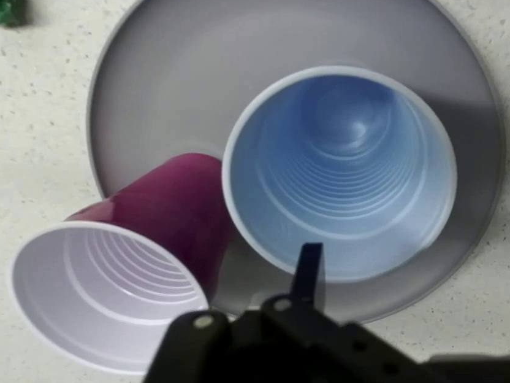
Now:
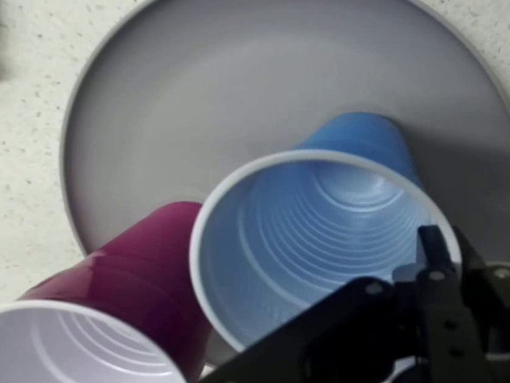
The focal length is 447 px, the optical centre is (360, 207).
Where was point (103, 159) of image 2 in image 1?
[126, 108]
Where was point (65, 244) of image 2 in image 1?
[80, 184]
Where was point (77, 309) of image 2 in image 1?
[117, 229]
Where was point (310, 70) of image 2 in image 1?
[322, 44]
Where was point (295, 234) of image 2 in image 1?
[302, 188]
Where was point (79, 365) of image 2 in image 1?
[102, 289]
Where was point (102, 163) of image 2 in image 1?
[125, 112]
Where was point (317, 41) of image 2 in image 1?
[332, 18]
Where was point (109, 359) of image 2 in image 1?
[126, 286]
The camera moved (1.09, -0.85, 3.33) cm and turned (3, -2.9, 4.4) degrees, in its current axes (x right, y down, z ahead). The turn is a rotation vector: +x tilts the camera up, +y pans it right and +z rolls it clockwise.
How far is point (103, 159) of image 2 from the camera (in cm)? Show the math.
Same point in image 1: (126, 108)
Lens distortion: small
Without the rotation = (126, 108) rotated by (-3, 2.9, -4.4) degrees = (150, 151)
Disparity in x = 150 - 103 = 47 px
Pixels from centre = 150 - 360 = -210 px
Depth = (focal length * move right - pixels from centre * move ahead) / disparity = (447 * 1.09 - (-210) * 3.33) / 47 = (487.23 - (-699.3)) / 47 = 1186.53 / 47 = 25.2 cm
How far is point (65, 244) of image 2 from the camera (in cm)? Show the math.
Same point in image 1: (80, 184)
Lens distortion: small
Without the rotation = (80, 184) rotated by (-3, 2.9, -4.4) degrees = (111, 228)
Disparity in x = 111 - 65 = 46 px
Pixels from centre = 111 - 360 = -249 px
Depth = (focal length * move right - pixels from centre * move ahead) / disparity = (447 * 1.09 - (-249) * 3.33) / 46 = (487.23 - (-829.17)) / 46 = 1316.4 / 46 = 28.6 cm
